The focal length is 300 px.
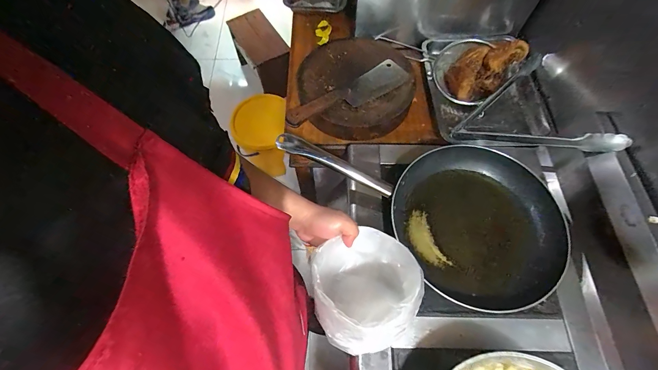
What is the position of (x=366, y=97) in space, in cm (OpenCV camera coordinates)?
(8.5, -19.7, 67.9)

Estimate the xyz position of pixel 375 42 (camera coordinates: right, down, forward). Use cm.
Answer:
(12.1, -37.0, 78.4)

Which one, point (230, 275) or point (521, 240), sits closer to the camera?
point (230, 275)

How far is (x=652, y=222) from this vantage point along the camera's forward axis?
1.529 ft

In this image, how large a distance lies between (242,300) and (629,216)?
597 millimetres

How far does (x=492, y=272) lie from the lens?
0.570 m

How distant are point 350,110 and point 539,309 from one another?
0.525 metres

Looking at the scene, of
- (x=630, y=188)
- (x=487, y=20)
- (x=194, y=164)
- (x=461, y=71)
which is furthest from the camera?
(x=487, y=20)

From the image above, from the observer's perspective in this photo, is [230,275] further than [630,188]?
No

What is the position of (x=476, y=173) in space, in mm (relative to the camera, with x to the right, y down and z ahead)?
(297, -24, 609)

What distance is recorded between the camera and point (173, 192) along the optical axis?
203 mm

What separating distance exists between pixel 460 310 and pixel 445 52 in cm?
64.7

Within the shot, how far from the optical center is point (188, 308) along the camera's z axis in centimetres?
20.1

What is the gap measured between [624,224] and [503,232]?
17.1cm

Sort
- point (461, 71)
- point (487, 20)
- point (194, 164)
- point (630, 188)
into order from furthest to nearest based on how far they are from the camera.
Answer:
1. point (487, 20)
2. point (461, 71)
3. point (630, 188)
4. point (194, 164)

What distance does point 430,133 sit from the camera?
71.7 centimetres

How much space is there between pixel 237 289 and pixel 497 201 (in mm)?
540

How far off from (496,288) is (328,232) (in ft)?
1.150

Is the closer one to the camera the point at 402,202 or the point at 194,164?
the point at 194,164

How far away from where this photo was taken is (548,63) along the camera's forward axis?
72.7 cm

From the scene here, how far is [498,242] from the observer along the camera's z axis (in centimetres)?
58.1

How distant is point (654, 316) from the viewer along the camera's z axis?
19.12 inches

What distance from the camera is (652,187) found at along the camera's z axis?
0.474 metres
